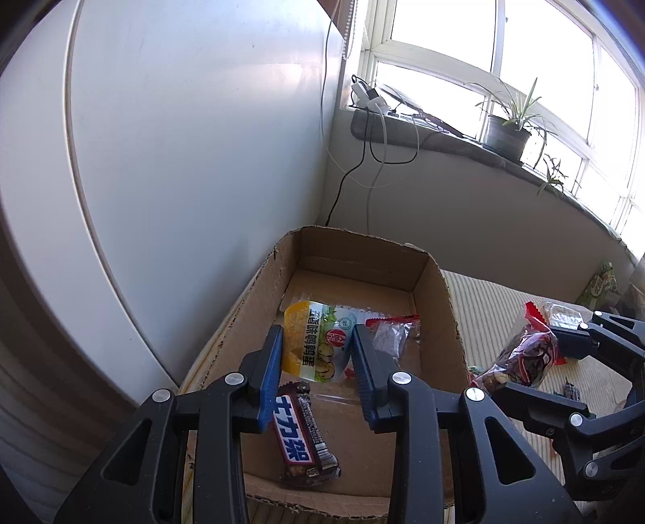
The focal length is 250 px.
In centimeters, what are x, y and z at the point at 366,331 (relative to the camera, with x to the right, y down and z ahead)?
(2.3, 2.9, 11.2)

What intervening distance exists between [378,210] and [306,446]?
59.5 cm

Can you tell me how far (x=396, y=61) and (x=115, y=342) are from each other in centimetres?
147.1

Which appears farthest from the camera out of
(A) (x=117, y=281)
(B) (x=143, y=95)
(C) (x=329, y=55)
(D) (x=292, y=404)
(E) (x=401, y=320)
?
(C) (x=329, y=55)

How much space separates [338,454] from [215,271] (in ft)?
0.626

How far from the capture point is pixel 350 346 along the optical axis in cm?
11.1

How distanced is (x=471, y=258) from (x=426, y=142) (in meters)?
0.370

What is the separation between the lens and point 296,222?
474 mm

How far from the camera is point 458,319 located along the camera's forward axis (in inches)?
10.86

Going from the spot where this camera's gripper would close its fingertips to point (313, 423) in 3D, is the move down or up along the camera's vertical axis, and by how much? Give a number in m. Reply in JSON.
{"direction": "down", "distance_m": 0.072}

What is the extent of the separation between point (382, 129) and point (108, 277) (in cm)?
61.1

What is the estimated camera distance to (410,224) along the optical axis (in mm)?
638

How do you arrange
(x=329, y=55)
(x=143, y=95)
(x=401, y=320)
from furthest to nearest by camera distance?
1. (x=329, y=55)
2. (x=401, y=320)
3. (x=143, y=95)

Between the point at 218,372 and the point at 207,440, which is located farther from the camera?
the point at 218,372

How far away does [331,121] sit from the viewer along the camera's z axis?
0.535m

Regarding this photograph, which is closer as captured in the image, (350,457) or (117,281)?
(117,281)

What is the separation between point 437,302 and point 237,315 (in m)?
0.188

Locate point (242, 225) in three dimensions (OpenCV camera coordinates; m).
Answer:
(-0.081, -0.046, 0.257)

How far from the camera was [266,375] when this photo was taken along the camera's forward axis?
0.267 ft

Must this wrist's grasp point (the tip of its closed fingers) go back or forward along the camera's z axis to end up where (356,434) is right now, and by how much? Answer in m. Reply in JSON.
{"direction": "forward", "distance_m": 0.030}

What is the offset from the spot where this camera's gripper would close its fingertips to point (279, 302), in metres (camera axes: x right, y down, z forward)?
(-0.040, 0.001, 0.125)

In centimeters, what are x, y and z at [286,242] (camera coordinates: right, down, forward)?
(-3.4, -2.8, 26.5)

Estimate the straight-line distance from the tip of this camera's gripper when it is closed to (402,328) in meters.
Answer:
0.108

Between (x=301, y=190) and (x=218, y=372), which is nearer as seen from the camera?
(x=218, y=372)

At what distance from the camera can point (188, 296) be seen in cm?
18.4

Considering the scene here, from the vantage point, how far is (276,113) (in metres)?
0.249

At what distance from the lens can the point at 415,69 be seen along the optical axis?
0.909 m
